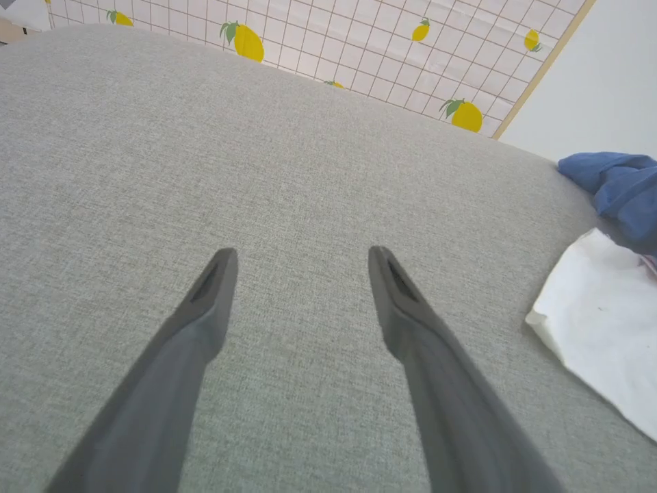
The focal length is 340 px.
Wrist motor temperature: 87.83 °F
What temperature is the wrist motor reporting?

87.83 °F

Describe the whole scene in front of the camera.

A broad grey surface with a fine texture fills most of the view, and two dark gripper fingers reach in from the bottom. A white panel with a grid of lines and yellow lemons runs along the back. On the right there are a white cloth and some crumpled blue fabric.

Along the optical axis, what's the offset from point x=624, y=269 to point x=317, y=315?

-9 cm

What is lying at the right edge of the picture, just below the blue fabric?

It is a piece of white cloth.

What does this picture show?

A robot gripper's two fingers are over a mostly empty grey surface, with fabric to the right and a lemon-print panel behind.

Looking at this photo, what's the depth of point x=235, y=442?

12 cm

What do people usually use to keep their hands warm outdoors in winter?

Gloves or mittens

